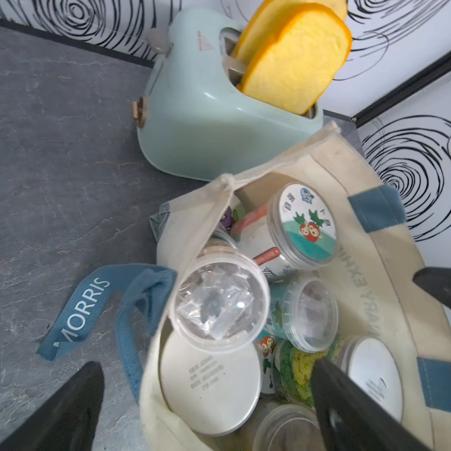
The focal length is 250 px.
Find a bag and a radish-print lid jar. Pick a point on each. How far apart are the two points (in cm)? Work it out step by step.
Bag: at (387, 309), depth ≈ 25.9 cm
Radish-print lid jar: at (284, 233), depth ≈ 22.7 cm
Gap in the image plane ≈ 13.7 cm
Depth gap = 25.9 − 22.7 = 3.2 cm
Total distance = √(gap in the image plane² + depth gap²) = √(13.7² + 3.2²) = 14.1 cm
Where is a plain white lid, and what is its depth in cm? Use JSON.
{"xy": [214, 410], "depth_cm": 19.1}
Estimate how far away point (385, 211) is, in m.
0.230
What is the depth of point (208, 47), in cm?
26.5
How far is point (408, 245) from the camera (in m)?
0.230
